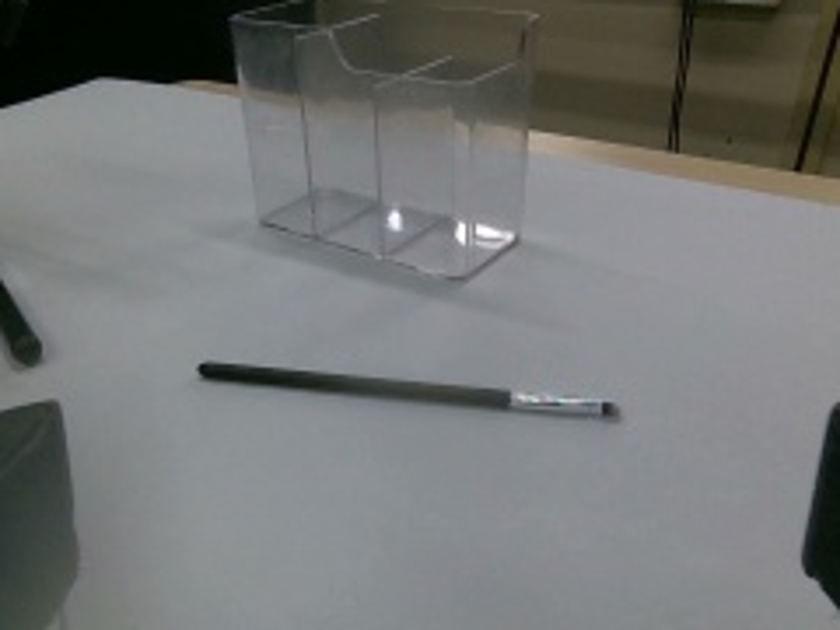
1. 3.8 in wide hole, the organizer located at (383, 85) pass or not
no
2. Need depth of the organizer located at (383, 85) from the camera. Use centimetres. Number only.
30.3
